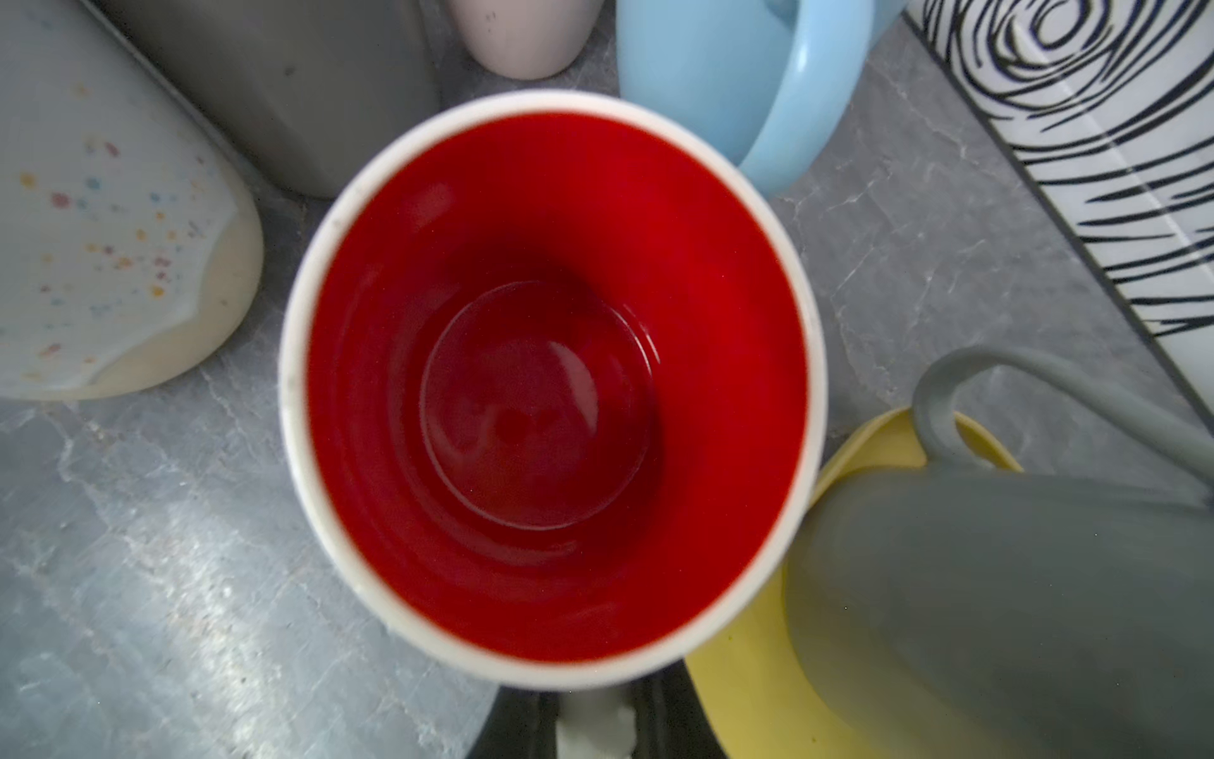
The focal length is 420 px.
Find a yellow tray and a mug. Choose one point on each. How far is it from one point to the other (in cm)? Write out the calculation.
Yellow tray: pixel (769, 715), depth ≈ 13.3 cm
Mug: pixel (554, 359), depth ≈ 13.0 cm
Offset across the image ≈ 12.4 cm
Depth offset = 13.3 − 13.0 = 0.3 cm
Distance = √(offset across the image² + depth offset²) = √(12.4² + 0.3²) = 12.4 cm
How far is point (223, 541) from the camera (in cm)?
13.1
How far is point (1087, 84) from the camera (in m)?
0.193
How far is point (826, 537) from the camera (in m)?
0.127
